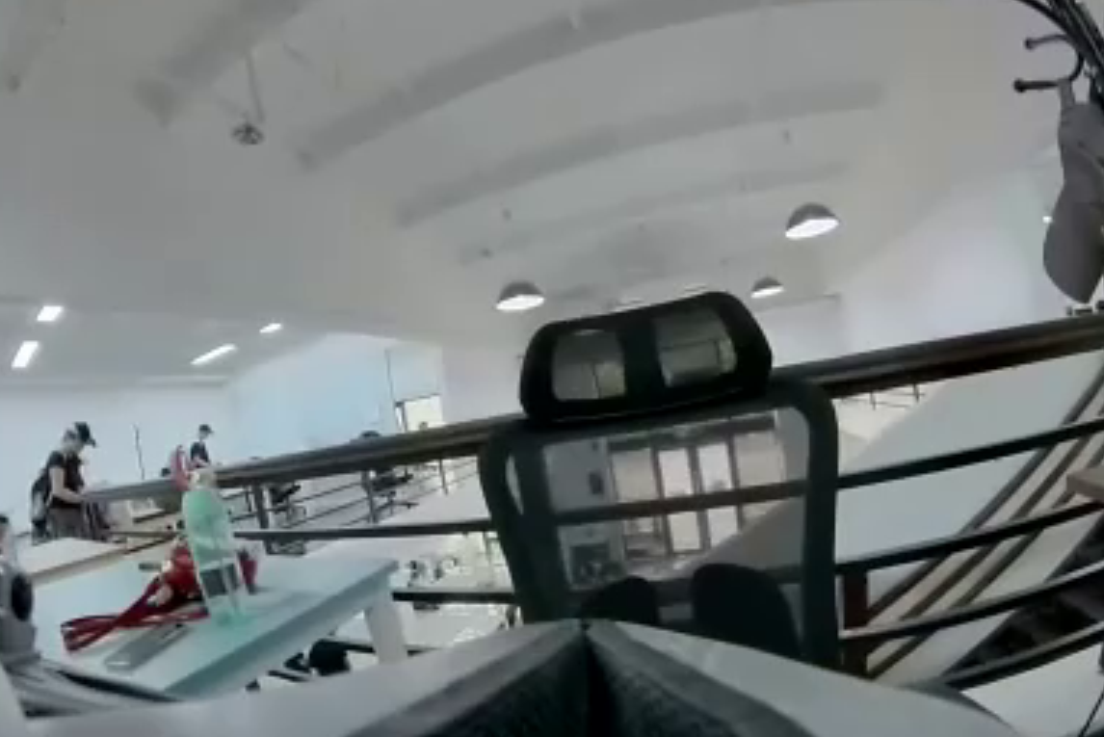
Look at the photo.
<question>Set the gripper width for the curved padded headrest near 686,354: how wide is it?</question>
<answer>164 mm</answer>
<question>Along whichever side is longest, how long is the curved padded headrest near 686,354?</question>
<answer>346 mm</answer>
<question>How far from the camera would you say the curved padded headrest near 686,354 is?</question>
<answer>621 mm</answer>
